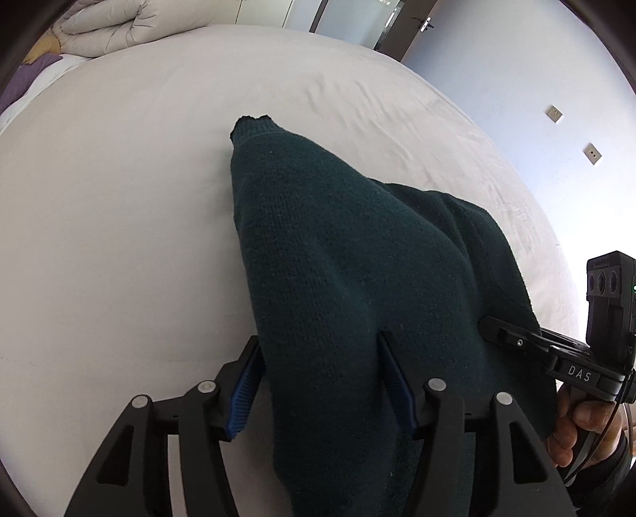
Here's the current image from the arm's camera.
depth to point [296, 152] (centimetres): 13.1
the smooth white bed located at [119, 199] observed depth (centimetres): 12.9
depth to the dark green knit sweater located at [338, 247] (centimetres): 11.2
closer: point [339, 362] or point [162, 125]: point [339, 362]
point [344, 411] vs point [204, 177] farther: point [204, 177]
